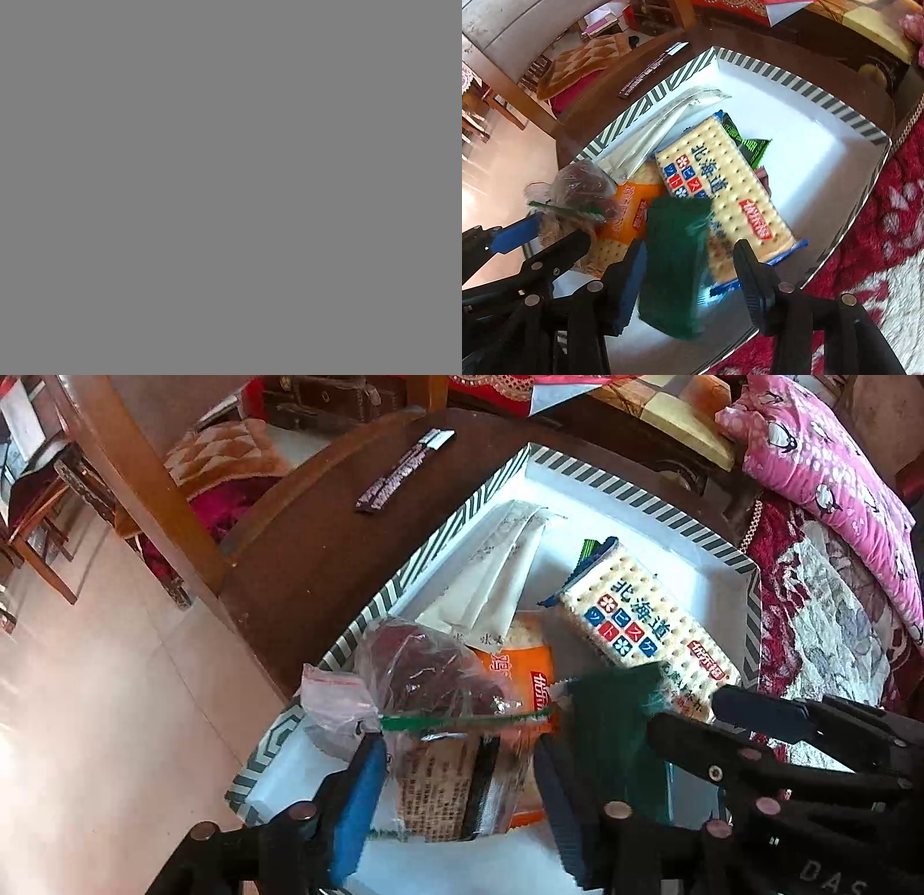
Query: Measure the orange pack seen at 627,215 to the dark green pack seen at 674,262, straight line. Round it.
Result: Measured in 3D, the distance from the orange pack seen at 627,215 to the dark green pack seen at 674,262 is 7 cm.
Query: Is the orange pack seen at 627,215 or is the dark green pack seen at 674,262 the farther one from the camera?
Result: Of the orange pack seen at 627,215 and the dark green pack seen at 674,262, the camera is farther from the orange pack.
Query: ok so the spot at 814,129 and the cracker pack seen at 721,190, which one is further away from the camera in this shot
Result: In this photo, of the spot at 814,129 and the cracker pack seen at 721,190, the more distant one is the spot at 814,129.
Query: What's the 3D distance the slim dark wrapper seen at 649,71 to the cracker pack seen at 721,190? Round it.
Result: The slim dark wrapper seen at 649,71 and the cracker pack seen at 721,190 are 24 cm apart.
